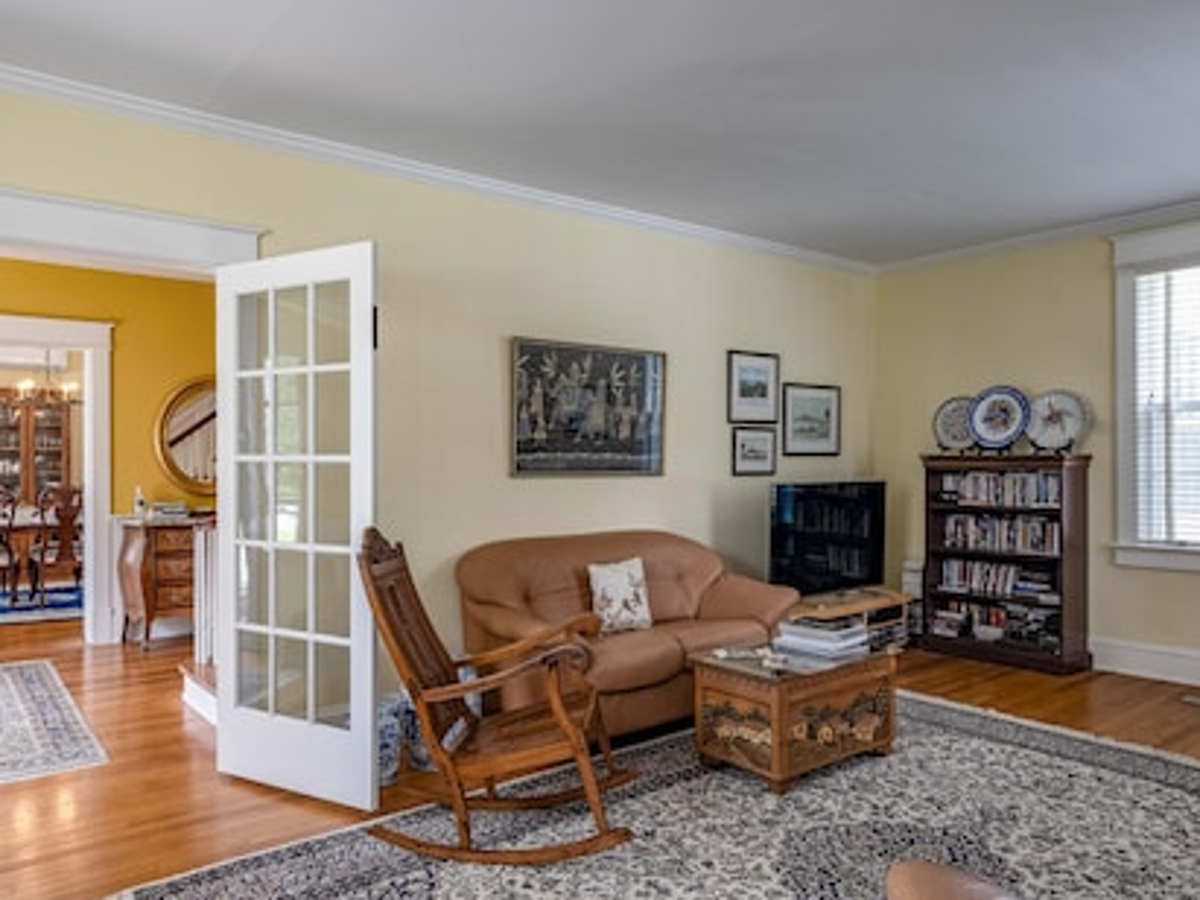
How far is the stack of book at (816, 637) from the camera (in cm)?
346.3
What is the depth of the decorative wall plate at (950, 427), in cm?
580.9
